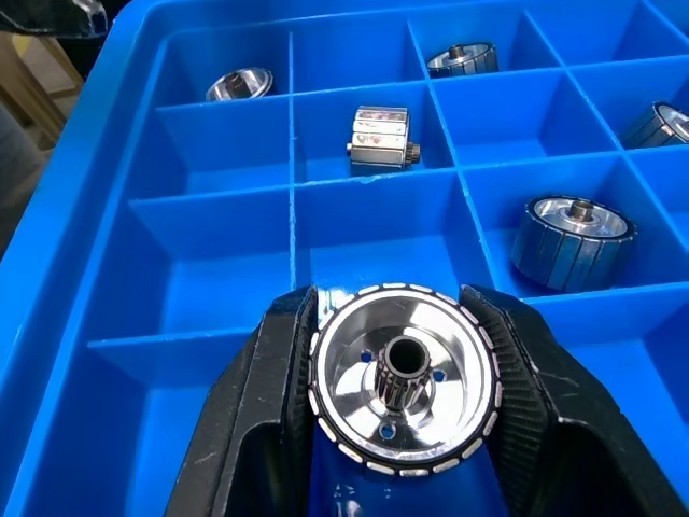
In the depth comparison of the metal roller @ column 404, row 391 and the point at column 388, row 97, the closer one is the metal roller @ column 404, row 391.
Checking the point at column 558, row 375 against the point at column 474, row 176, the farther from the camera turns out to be the point at column 474, row 176.
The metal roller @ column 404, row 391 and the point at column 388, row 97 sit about twelve centimetres from each other.
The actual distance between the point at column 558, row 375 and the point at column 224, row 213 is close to ten centimetres.
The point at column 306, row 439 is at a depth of seven centimetres.
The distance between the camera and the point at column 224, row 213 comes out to thirteen centimetres.
